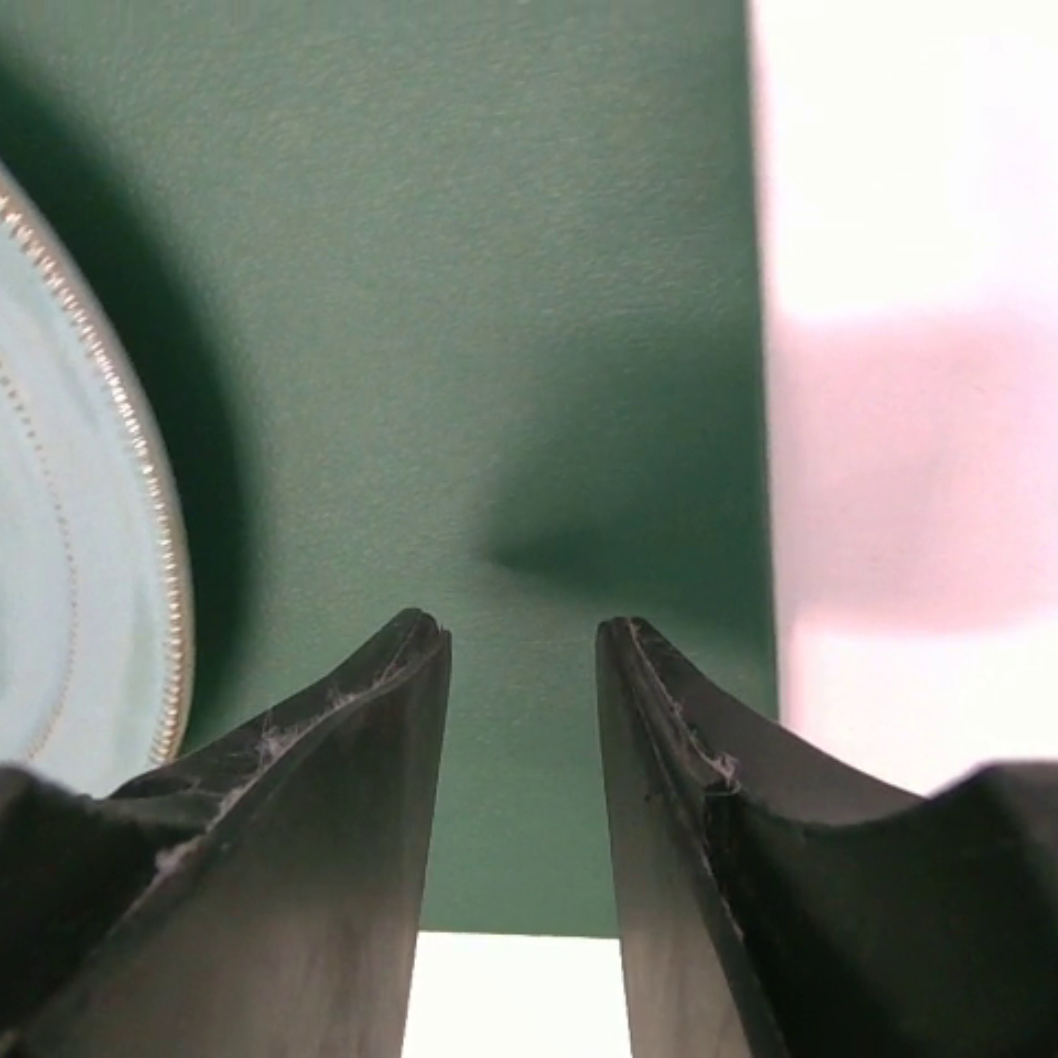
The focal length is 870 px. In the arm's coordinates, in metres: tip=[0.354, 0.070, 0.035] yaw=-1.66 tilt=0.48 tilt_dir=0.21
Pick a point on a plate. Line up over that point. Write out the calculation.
Plate: pixel (14, 607)
Where the gripper would land: (540, 569)
Offset right in the picture ~ -0.107 m
Offset up in the picture ~ -0.010 m
Picture right, in the arm's axes = (cos(yaw), sin(yaw)) = (cos(-1.66), sin(-1.66)) = (-0.089, -0.996)
Picture up, in the arm's axes = (-sin(yaw), cos(yaw)) = (0.996, -0.089)
Move = offset right * picture right + offset up * picture up = -0.107 * (-0.089, -0.996) + (-0.010) * (0.996, -0.089) = (0.000, 0.107) m
New position = tip + move = (0.354, 0.070) + (0.000, 0.107) = (0.354, 0.177) m
Length of the move = sqrt(0.000**2 + 0.107**2) = 0.107 m
Lined up already (within 0.02 m)? 0.107 >= 0.02, so no
